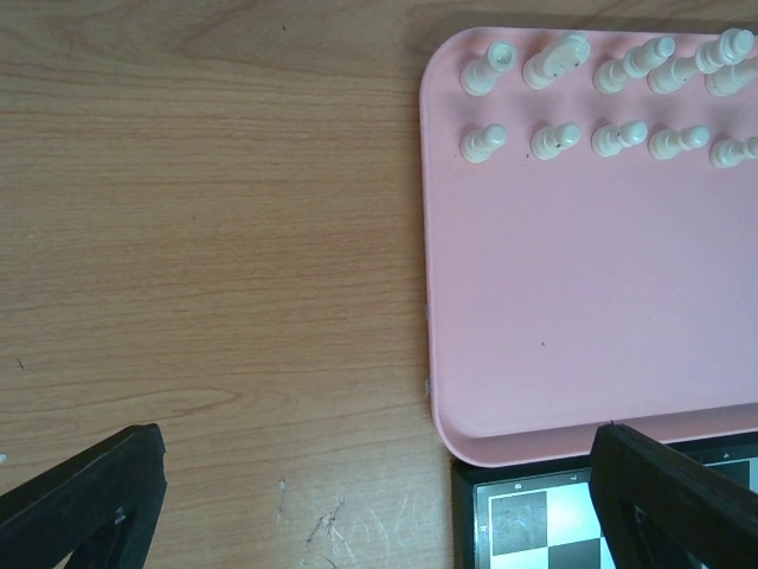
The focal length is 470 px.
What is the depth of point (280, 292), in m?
0.229
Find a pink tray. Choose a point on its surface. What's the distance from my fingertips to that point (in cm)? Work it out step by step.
Where the fingertips would meet: pixel (378, 453), depth ≈ 9.5 cm
Pink tray: pixel (593, 281), depth ≈ 25.5 cm
Ahead = object depth − fingertip depth = 25.5 − 9.5 = 16.0 cm
Right of the fingertips ≈ 12.0 cm
Down from the fingertips ≈ -3.7 cm
Distance = √(ahead² + right² + down²) = √(16.0² + 12.0² + (-3.7)²) = 20.3 cm
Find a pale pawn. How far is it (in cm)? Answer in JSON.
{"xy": [667, 142], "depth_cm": 24.6}
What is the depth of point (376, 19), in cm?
22.7
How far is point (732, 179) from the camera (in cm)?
26.5
